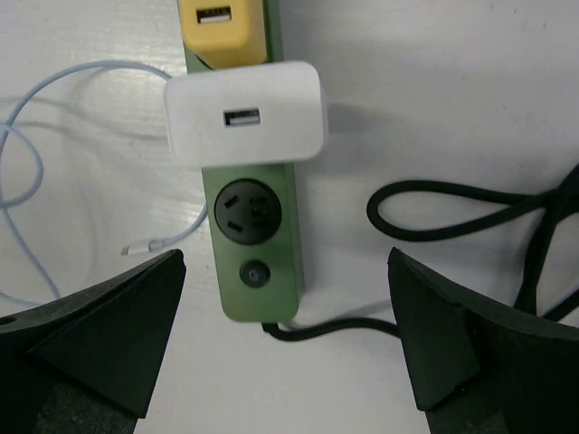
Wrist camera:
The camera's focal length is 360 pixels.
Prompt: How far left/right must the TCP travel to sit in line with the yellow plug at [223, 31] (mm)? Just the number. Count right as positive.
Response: -20

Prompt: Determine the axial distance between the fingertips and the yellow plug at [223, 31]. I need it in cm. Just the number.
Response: 4.7

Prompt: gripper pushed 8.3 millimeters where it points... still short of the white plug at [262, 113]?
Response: Yes.

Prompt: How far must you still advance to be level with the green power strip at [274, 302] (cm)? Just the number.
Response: 0.9

